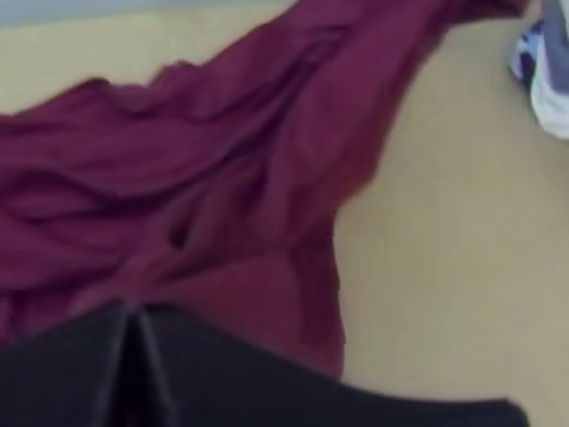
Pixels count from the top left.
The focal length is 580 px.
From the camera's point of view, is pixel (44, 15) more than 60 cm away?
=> No
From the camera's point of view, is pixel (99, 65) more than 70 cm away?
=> No
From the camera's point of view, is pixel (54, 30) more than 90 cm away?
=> No
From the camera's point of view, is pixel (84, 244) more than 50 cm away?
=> No
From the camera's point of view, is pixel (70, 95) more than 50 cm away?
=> No
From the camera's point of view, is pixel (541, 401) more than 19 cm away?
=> Yes
